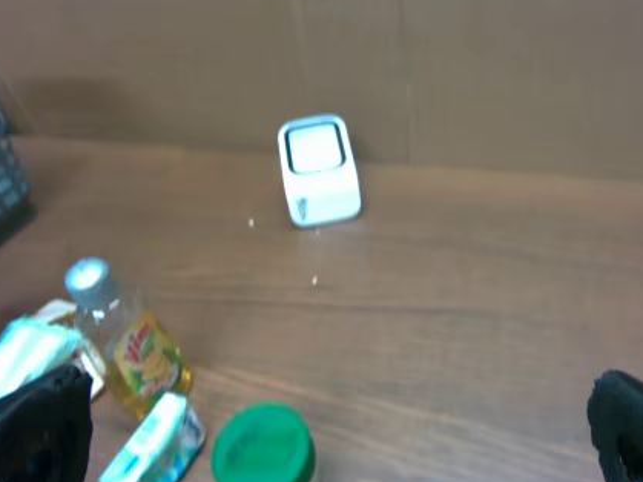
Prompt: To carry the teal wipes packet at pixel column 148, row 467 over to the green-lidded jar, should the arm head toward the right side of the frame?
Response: yes

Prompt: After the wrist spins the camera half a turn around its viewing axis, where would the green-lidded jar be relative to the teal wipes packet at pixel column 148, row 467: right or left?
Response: left

